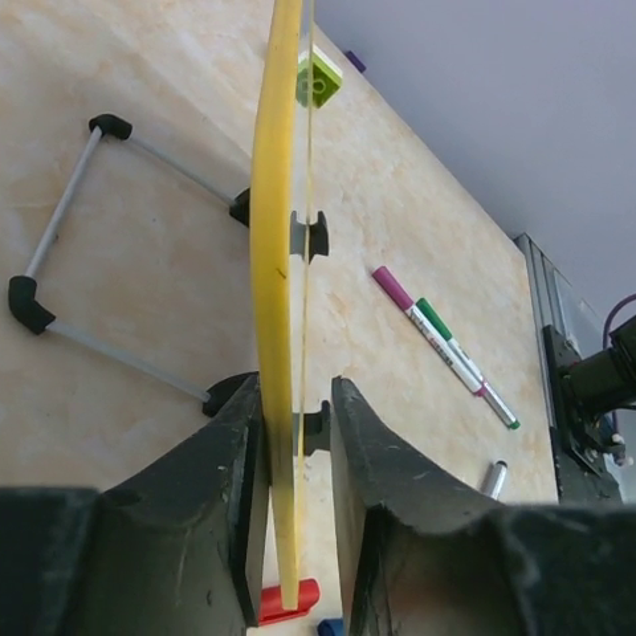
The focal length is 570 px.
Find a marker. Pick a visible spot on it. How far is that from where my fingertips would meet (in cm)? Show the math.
Where the fingertips would meet: at (297, 392), depth ≈ 14.9 cm
Marker: at (383, 274), depth ≈ 46.6 cm
Forward = object depth − fingertip depth = 46.6 − 14.9 = 31.7 cm
Right of the fingertips ≈ 7.0 cm
Down from the fingertips ≈ -5.4 cm
Distance = √(forward² + right² + down²) = √(31.7² + 7.0² + (-5.4)²) = 32.9 cm
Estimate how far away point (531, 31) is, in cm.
70.3
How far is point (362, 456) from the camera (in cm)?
9.6
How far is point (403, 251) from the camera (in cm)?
53.8
